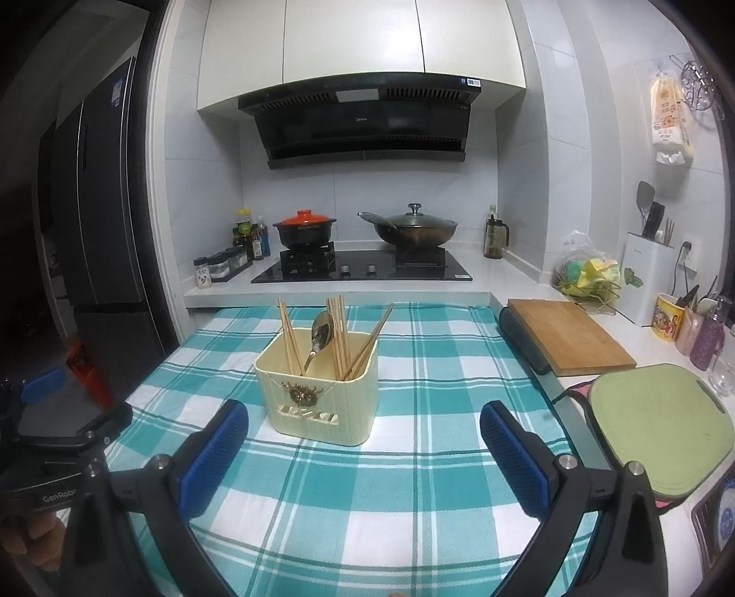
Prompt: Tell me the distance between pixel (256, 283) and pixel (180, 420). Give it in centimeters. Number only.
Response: 59.6

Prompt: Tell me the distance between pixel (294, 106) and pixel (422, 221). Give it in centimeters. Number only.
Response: 68.6

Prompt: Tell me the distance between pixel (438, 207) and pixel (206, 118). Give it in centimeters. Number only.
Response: 111.7

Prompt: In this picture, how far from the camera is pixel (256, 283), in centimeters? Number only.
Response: 92.2

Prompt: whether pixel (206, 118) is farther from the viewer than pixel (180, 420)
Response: yep

